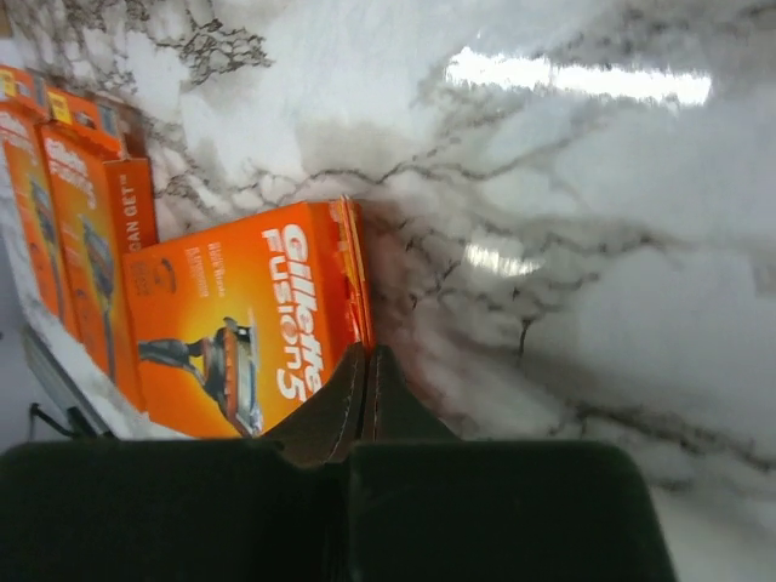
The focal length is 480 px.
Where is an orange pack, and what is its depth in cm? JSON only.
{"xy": [98, 166], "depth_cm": 26.0}
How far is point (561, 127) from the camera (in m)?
0.12
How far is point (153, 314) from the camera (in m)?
0.25
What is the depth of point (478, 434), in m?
0.16
